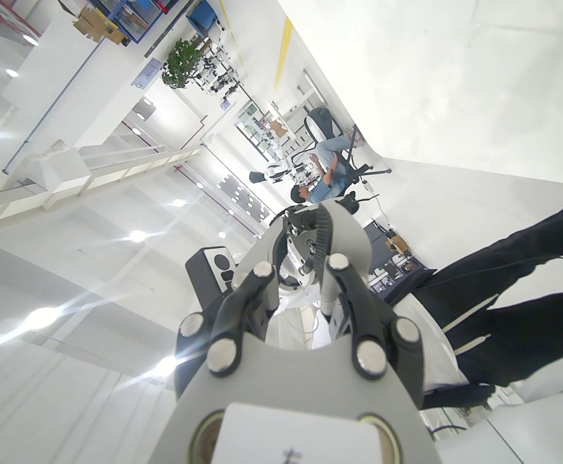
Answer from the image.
Please give distance of pixel (81,163) from pixel (132,75). Use feet. Number only.
Answer: 7.5
How far away from the viewer does pixel (171,51) sit (feet)? Number only.
Answer: 13.4
Roughly how far is pixel (171,51) from pixel (249,190) in the actual scene (feet)? Number only.
Answer: 12.9
What distance is pixel (165,173) from the camera at (feet)? Number only.
Answer: 21.8
